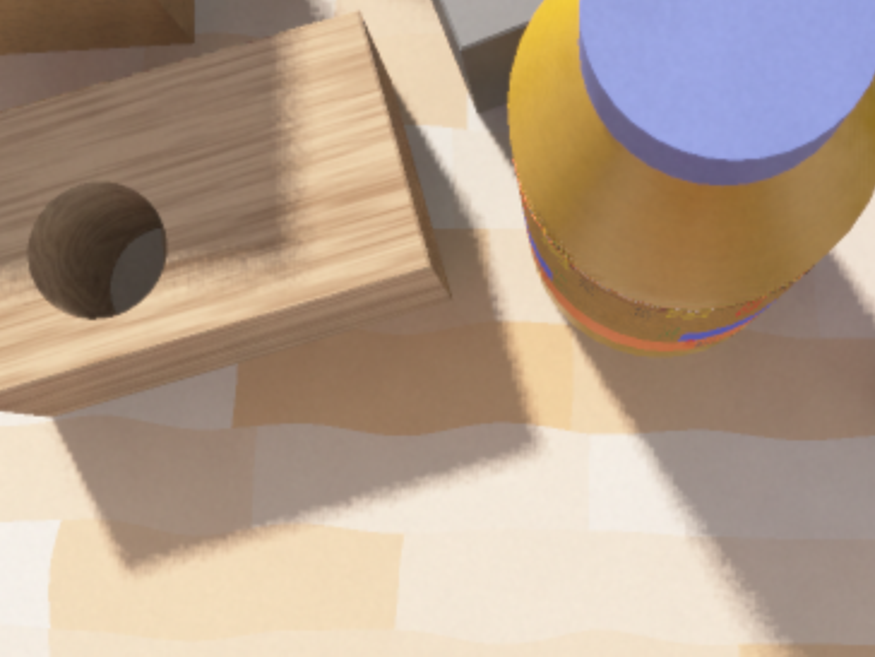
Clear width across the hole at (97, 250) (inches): 0.8
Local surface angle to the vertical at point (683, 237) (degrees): 22
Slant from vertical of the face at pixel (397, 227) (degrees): 90
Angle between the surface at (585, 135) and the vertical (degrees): 22
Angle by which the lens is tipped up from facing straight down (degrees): 8
